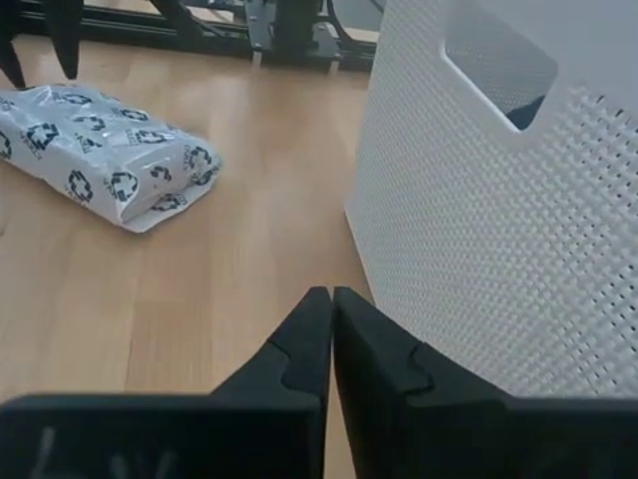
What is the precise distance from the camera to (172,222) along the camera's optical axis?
321 millimetres

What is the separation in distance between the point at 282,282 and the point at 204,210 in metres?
0.09

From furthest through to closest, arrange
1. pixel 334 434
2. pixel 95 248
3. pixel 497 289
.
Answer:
pixel 95 248 > pixel 334 434 > pixel 497 289

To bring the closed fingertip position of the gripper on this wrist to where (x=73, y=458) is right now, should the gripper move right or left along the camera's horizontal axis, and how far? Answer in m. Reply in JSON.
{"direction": "left", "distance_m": 0.022}

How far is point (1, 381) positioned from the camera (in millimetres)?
209

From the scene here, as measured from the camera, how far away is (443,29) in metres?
0.21

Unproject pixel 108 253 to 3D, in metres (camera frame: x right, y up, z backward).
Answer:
(-0.145, -0.010, -0.285)

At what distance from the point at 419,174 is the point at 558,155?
102mm

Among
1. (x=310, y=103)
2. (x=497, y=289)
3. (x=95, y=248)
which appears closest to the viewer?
(x=497, y=289)

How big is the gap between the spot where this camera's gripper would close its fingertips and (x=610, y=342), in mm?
84

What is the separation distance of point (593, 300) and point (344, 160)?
32.6cm

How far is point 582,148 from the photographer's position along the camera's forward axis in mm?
131

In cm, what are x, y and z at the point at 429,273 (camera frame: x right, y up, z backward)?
(5.8, -1.8, -23.0)

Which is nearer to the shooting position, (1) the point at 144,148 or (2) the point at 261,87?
(1) the point at 144,148

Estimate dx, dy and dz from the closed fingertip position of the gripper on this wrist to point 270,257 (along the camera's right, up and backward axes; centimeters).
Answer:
(-3.9, 0.5, -20.9)

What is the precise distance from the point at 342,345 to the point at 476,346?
125 mm

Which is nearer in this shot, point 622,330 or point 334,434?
point 622,330

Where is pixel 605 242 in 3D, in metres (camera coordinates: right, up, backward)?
(0.081, -0.001, -0.127)

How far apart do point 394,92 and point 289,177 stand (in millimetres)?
149

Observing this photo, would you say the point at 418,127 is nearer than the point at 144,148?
Yes

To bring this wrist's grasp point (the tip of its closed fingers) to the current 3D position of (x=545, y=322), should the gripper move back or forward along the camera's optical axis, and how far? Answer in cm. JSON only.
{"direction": "forward", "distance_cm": 4.3}

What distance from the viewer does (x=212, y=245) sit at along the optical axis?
0.31 meters

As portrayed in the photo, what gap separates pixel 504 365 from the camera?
17.5 centimetres

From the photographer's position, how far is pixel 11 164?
1.071ft

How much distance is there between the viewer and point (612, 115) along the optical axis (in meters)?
0.12

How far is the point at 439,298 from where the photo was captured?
0.728 ft

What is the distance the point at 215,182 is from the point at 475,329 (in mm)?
252
